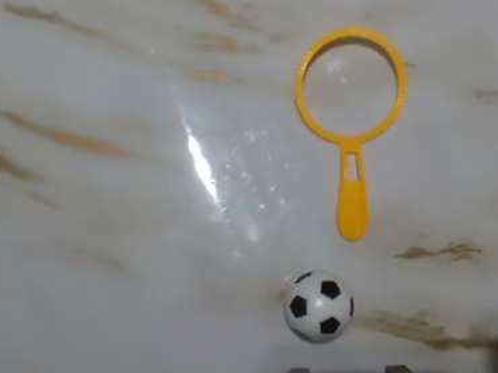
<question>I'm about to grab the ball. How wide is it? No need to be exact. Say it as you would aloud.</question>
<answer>Four centimetres</answer>
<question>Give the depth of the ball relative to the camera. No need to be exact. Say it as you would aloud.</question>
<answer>Twenty-nine centimetres</answer>
